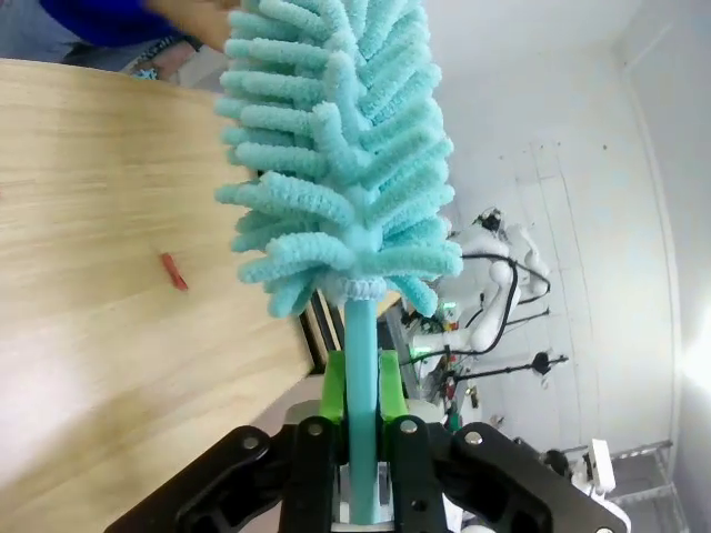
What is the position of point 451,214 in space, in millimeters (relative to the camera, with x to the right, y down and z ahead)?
(790, -487, 3300)

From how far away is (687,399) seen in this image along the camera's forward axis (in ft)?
8.162

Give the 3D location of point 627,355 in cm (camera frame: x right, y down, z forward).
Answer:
(229.9, 70.7, 285.9)

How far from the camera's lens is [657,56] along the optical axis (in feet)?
5.791

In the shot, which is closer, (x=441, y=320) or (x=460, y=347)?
(x=460, y=347)

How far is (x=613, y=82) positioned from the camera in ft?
7.981

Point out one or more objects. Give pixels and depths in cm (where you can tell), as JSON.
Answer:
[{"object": "shelves", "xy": [658, 472], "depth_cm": 270.5}, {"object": "fluffy blue-green duster", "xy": [340, 167]}]

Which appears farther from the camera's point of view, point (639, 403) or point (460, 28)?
point (639, 403)

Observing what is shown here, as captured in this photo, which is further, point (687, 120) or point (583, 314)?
point (583, 314)

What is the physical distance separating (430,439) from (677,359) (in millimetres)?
3772

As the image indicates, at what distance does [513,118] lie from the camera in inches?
113.82

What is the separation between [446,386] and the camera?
2.181 metres

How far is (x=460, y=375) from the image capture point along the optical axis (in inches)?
93.75

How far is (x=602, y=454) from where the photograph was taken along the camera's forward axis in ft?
1.369

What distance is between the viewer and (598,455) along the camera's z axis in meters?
0.420

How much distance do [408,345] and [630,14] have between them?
8.306 ft

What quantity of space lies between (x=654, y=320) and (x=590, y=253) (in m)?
0.828

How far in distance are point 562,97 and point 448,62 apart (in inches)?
37.16
